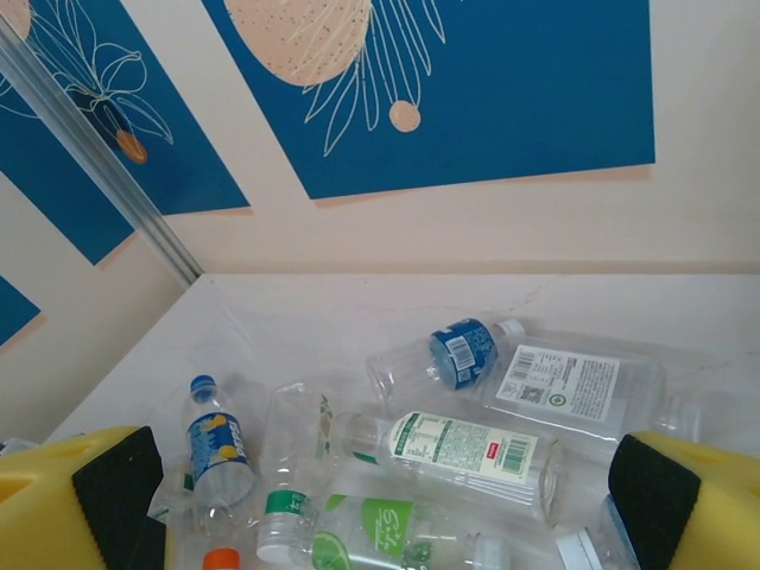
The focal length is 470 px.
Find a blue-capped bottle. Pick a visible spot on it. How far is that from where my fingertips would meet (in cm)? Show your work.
Where the fingertips would meet: pixel (384, 452), depth ≈ 9.4 cm
Blue-capped bottle: pixel (222, 474), depth ≈ 43.4 cm
Ahead = object depth − fingertip depth = 43.4 − 9.4 = 34.0 cm
Right of the fingertips ≈ -14.6 cm
Down from the fingertips ≈ 14.3 cm
Total distance = √(ahead² + right² + down²) = √(34.0² + (-14.6)² + 14.3²) = 39.7 cm
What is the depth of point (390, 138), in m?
0.52
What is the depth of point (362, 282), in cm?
67.5
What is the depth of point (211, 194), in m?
0.74
